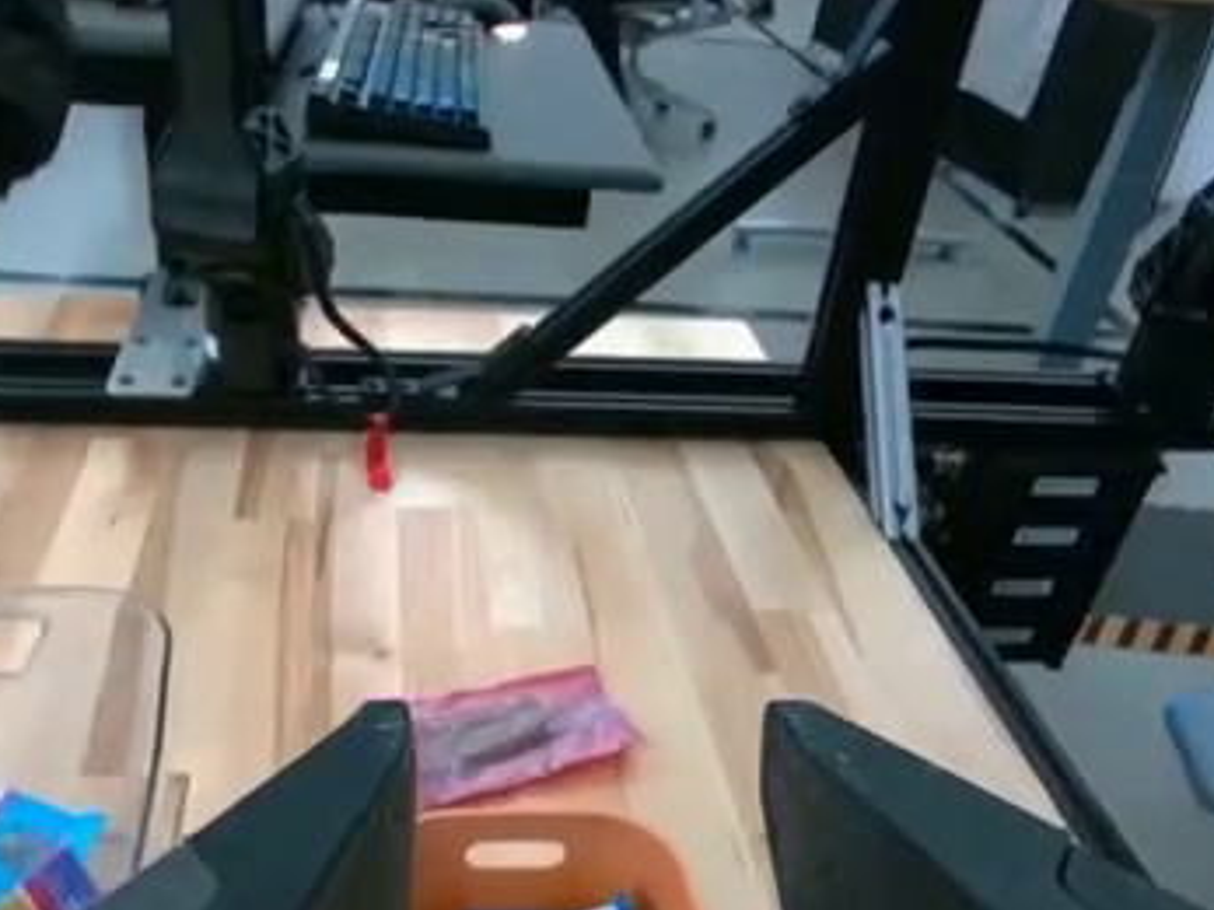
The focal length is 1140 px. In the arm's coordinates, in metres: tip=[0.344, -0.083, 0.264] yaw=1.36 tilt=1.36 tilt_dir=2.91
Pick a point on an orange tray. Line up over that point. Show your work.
Orange tray: pixel (505, 859)
Spot straight below the gripper: below the picture
Offset right in the picture ≈ 0.016 m
Offset up in the picture ≈ 0.185 m
Picture right, in the arm's axes = (cos(yaw), sin(yaw)) = (cos(1.36), sin(1.36)) = (0.209, 0.978)
Picture up, in the arm's axes = (-sin(yaw), cos(yaw)) = (-0.978, 0.209)
Move = offset right * picture right + offset up * picture up = 0.016 * (0.209, 0.978) + 0.185 * (-0.978, 0.209) = (-0.178, 0.054) m
New position = tip + move = (0.344, -0.083) + (-0.178, 0.054) = (0.166, -0.029) m
Length of the move = sqrt((-0.178)^2 + 0.054^2) = 0.186 m
Already lined up (within 0.02 m)? 0.186 >= 0.02, so no
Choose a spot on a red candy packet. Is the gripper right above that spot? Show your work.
Red candy packet: pixel (505, 733)
Spot straight below the gripper: below the picture
Offset right in the picture ≈ 0.020 m
Offset up in the picture ≈ 0.283 m
Picture right, in the arm's axes = (cos(yaw), sin(yaw)) = (cos(1.36), sin(1.36)) = (0.209, 0.978)
Picture up, in the arm's axes = (-sin(yaw), cos(yaw)) = (-0.978, 0.209)
Move = offset right * picture right + offset up * picture up = 0.020 * (0.209, 0.978) + 0.283 * (-0.978, 0.209) = (-0.273, 0.079) m
New position = tip + move = (0.344, -0.083) + (-0.273, 0.079) = (0.071, -0.004) m
Length of the move = sqrt((-0.273)^2 + 0.079^2) = 0.284 m
Lined up (within 0.02 m)? 0.284 >= 0.02, so no
